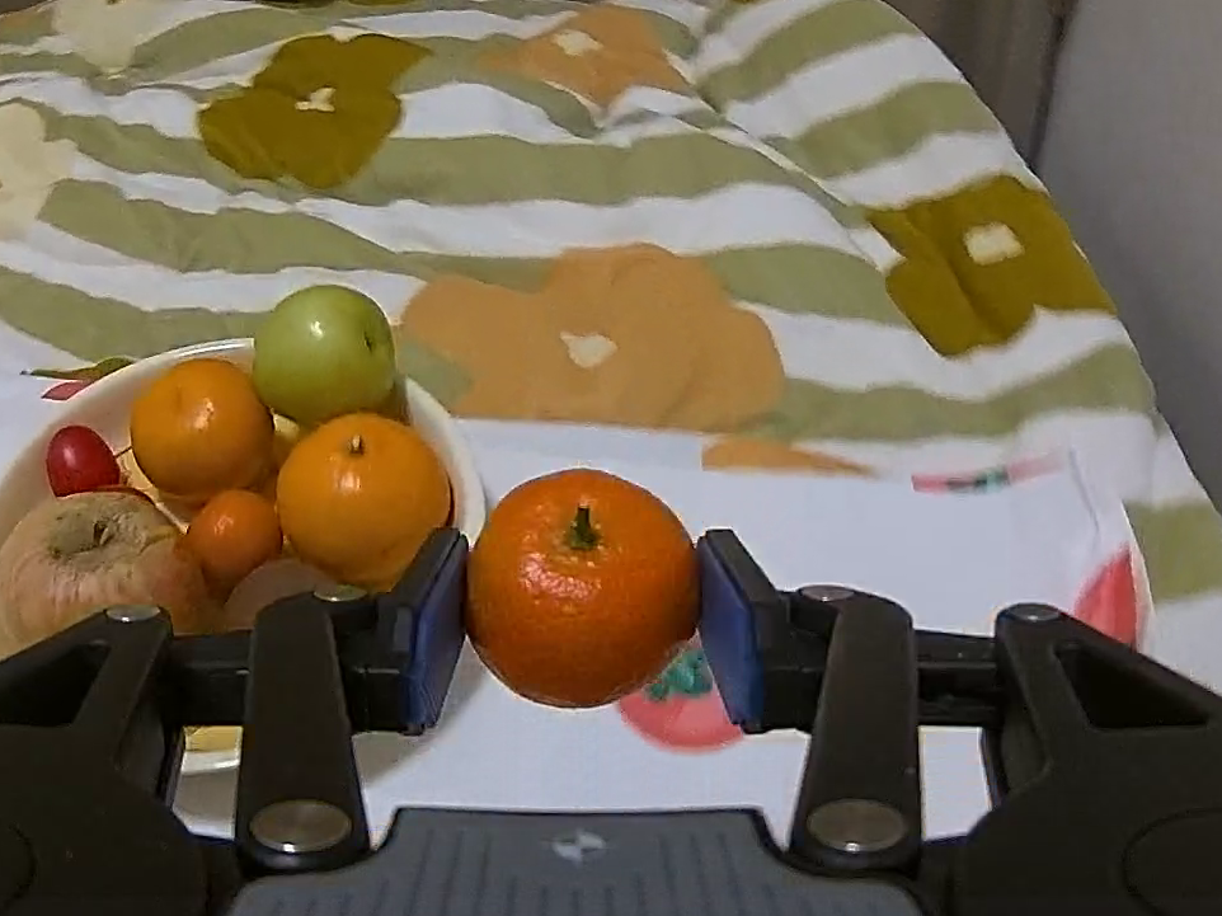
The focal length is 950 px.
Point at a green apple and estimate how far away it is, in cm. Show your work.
Pixel: (323, 362)
Edge pixels: (253, 374), (391, 333)
Size in the image = sqrt((391 - 253)^2 + (374 - 333)^2) = 144 px
True size ≈ 5.5 cm
Depth = focal length * true size / size in the image = 950 * 5.5 / 144 = 36.3 cm
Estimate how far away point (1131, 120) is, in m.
1.023
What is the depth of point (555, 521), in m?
0.129
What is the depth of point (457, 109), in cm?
88.8
